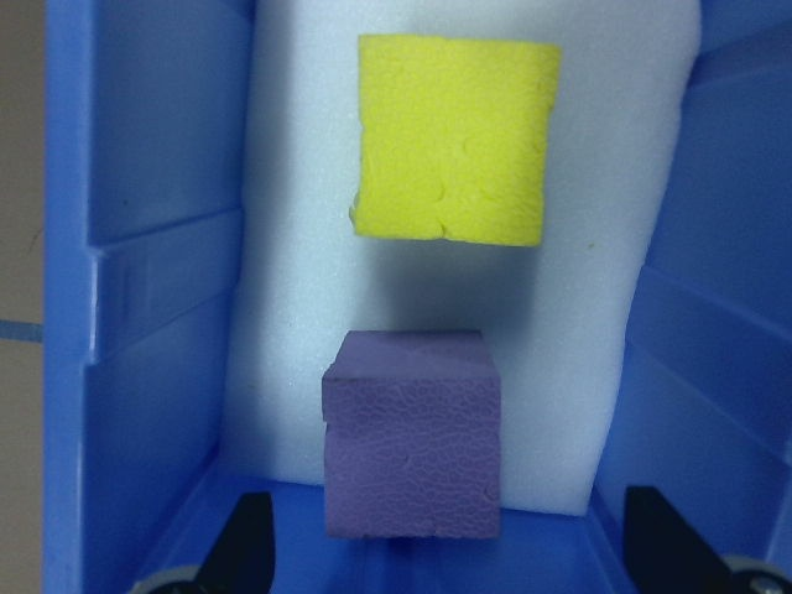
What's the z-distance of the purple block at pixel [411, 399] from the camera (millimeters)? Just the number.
183

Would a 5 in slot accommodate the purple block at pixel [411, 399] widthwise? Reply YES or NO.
YES

